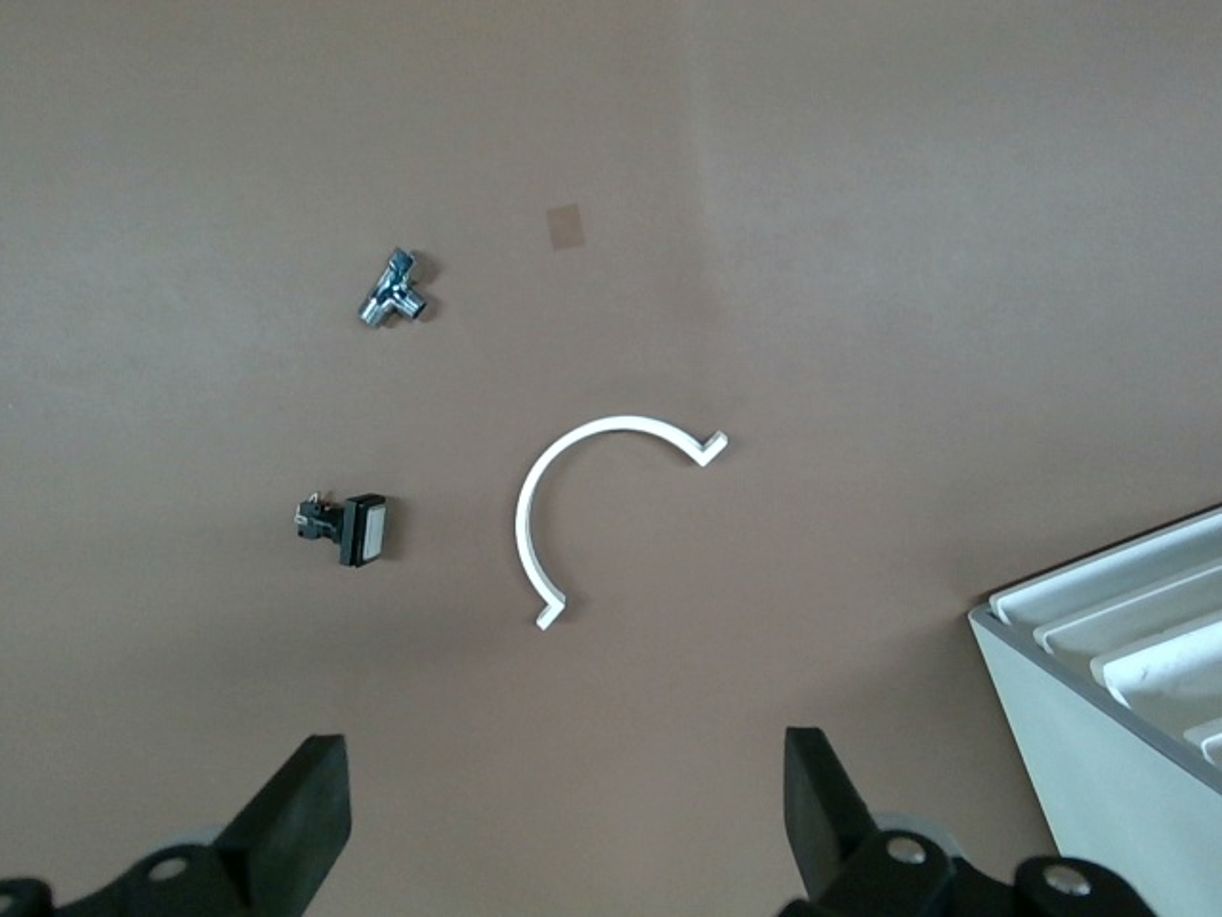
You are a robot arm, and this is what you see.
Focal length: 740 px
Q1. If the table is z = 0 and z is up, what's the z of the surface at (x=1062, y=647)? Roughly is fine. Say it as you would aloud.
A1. three inches

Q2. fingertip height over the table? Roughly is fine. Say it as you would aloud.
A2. sixteen inches

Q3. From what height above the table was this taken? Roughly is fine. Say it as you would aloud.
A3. twenty-two inches

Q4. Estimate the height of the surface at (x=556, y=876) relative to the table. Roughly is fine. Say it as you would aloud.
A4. zero inches

